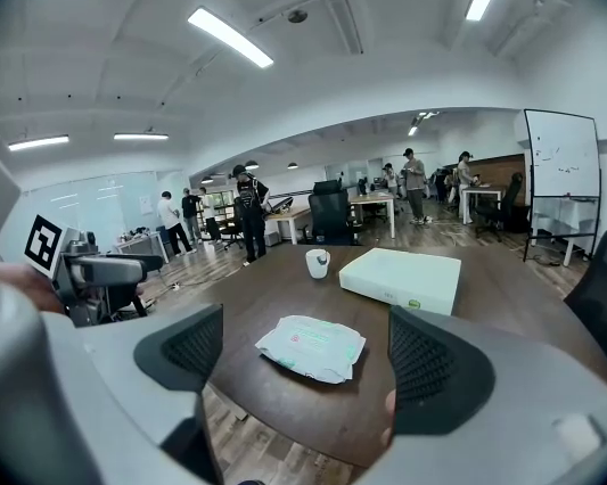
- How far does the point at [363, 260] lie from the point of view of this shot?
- I'd estimate 58 cm.
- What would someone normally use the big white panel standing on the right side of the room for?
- It's a whiteboard, used for writing or drawing notes with markers.
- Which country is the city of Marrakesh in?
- Marrakesh is in Morocco.
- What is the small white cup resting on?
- The small white cup is on the dark brown table.
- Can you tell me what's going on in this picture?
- A gripper is held over a dark table with a few white items on it, in a bright open office where several people are standing around.
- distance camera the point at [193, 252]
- That's 442 cm.
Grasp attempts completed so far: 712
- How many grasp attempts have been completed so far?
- 712 grasp attempts
